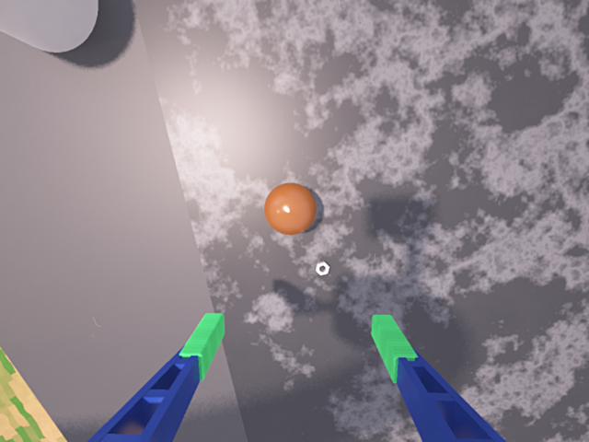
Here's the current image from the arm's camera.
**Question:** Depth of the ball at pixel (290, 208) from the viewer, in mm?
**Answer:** 184 mm

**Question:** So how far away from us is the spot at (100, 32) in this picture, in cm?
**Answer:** 20.2 cm

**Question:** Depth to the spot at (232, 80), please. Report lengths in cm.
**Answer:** 20.6 cm

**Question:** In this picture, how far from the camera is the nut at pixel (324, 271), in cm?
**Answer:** 23.0 cm

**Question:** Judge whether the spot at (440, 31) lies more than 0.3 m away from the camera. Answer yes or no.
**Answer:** no

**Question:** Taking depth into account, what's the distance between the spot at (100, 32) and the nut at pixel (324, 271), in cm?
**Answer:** 25.4 cm

